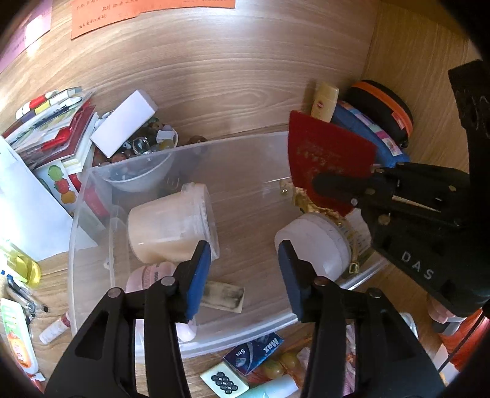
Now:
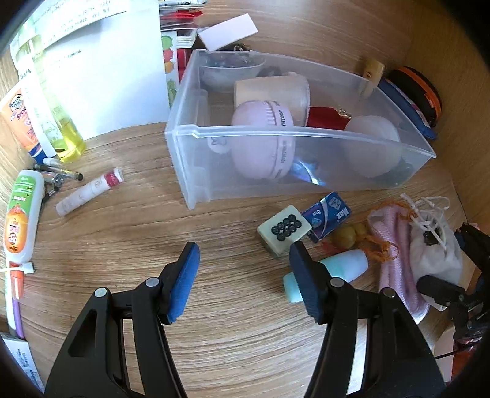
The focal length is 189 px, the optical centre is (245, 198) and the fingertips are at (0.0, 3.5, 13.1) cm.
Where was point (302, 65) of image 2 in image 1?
[217, 145]
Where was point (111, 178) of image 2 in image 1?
[66, 321]
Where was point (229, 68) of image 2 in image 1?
[131, 179]
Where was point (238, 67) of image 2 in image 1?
[140, 174]
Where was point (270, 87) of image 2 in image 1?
[160, 219]
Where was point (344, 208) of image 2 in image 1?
[273, 339]
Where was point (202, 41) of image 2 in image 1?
[98, 147]
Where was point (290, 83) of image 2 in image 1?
[182, 209]
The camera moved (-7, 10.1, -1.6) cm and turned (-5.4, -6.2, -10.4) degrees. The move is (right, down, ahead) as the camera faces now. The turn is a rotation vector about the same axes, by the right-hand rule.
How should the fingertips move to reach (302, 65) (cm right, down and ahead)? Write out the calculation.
Match in image 1: (217, 145)
Lens distortion: too large to triangulate
Depth by eye ≈ 18.5 cm
Right of the camera ≈ 7.2 cm
Down from the camera ≈ -16.6 cm
Offset = (right, down, depth) - fingertips = (7.2, -16.6, 18.5) - (0.0, 3.5, 13.1) = (7.2, -20.1, 5.4) cm
Would closing now pinch that exact spot? no
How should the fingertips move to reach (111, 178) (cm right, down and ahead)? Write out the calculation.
Match in image 1: (66, 321)
Lens distortion: too large to triangulate
Depth by eye ≈ 13.6 cm
Right of the camera ≈ -11.8 cm
Down from the camera ≈ -1.8 cm
Offset = (right, down, depth) - fingertips = (-11.8, -1.8, 13.6) - (0.0, 3.5, 13.1) = (-11.8, -5.3, 0.5) cm
Would closing now pinch that exact spot? no
